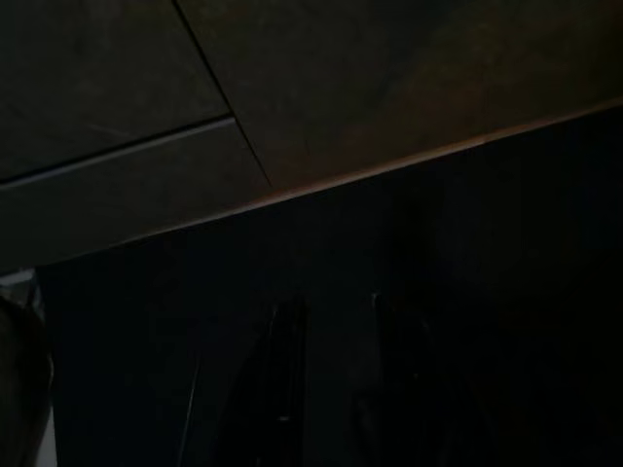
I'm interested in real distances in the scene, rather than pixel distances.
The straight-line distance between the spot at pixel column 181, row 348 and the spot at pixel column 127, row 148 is 42.8 cm.
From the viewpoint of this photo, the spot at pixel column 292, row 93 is 35.8 cm away.
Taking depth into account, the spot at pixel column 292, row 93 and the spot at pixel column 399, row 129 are 19.3 cm apart.
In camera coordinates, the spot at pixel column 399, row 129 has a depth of 50.2 cm.
